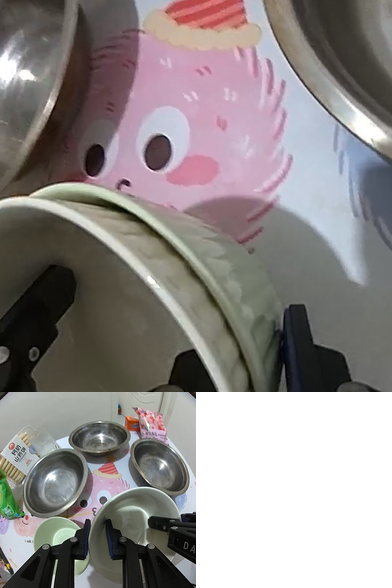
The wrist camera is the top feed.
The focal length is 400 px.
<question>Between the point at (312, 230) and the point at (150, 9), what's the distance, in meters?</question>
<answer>0.16 meters</answer>
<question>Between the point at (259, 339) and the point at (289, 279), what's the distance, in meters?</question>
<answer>0.09 meters</answer>
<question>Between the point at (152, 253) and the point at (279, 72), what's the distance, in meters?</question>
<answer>0.13 meters</answer>
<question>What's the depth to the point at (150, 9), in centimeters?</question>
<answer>23 centimeters</answer>
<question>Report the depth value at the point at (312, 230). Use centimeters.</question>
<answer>17 centimeters</answer>
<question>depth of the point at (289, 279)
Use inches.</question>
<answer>7 inches</answer>
